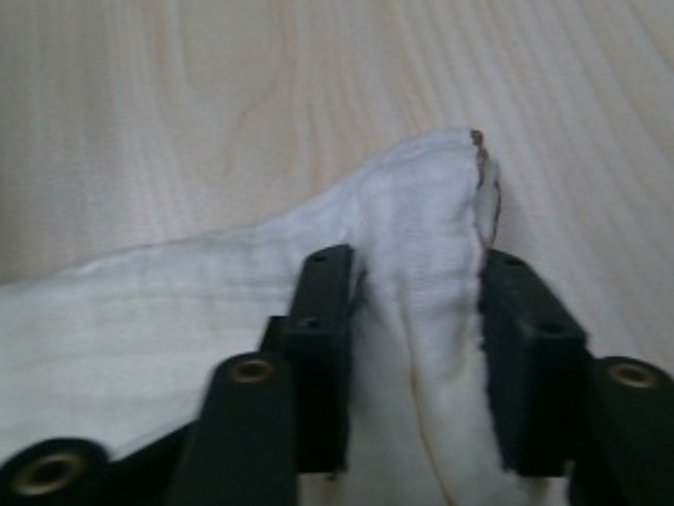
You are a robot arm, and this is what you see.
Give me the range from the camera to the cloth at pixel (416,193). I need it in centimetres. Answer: 9.6
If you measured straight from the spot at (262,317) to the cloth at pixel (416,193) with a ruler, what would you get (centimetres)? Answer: 3.7
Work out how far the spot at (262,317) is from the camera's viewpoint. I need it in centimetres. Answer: 9.6
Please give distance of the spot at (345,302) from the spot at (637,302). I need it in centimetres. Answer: 7.2
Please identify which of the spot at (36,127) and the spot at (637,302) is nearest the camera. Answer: spot at (637,302)
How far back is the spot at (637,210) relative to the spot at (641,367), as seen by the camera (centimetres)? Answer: 5.1
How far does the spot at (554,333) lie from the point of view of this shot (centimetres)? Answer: 7.0
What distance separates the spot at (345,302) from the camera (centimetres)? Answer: 8.0
